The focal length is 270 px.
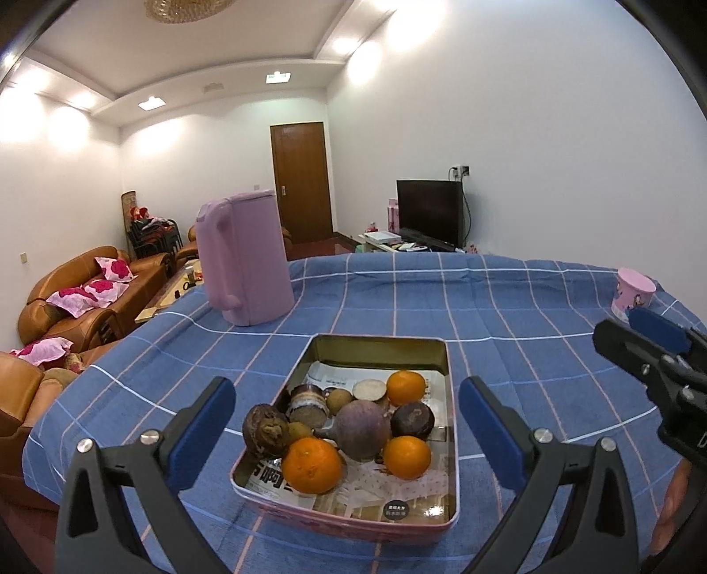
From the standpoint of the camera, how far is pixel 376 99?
89.71 inches

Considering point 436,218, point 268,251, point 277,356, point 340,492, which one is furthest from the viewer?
point 436,218

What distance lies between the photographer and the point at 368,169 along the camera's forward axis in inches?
115.50

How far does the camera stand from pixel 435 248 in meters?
1.81

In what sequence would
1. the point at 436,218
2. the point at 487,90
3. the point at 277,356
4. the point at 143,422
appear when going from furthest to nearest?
the point at 436,218, the point at 487,90, the point at 277,356, the point at 143,422

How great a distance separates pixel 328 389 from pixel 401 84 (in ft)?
8.54

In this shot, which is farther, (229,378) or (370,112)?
(370,112)

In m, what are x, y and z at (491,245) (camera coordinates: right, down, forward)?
(0.922, -0.357, 1.509)

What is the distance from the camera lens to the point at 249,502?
0.462 feet

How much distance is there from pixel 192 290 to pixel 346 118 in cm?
362.8

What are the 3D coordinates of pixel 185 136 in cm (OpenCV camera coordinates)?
(-252.6, -261.7, 311.0)

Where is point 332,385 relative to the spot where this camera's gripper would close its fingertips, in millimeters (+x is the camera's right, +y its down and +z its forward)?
(-15, 57, 158)

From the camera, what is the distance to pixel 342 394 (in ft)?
0.80

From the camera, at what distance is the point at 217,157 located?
3442 mm

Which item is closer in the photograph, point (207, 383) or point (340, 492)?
point (340, 492)

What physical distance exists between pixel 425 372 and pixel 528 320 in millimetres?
229

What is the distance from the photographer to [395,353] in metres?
0.30

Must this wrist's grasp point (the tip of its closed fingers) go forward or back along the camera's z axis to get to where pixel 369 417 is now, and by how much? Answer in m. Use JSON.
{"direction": "forward", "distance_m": 0.060}

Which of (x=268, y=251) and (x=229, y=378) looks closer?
(x=229, y=378)

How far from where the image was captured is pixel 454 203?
1.55m

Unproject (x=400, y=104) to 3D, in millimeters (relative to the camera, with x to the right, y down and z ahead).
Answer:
(495, -1805, 1949)

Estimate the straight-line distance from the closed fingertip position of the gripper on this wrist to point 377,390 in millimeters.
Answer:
121

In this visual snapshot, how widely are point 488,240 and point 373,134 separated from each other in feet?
6.28

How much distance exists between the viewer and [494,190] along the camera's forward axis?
53.43 inches

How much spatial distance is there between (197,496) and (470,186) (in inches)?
75.48

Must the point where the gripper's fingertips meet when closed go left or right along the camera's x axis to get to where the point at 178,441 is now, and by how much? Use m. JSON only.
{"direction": "left", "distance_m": 0.050}

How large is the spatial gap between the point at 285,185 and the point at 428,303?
420.1 cm
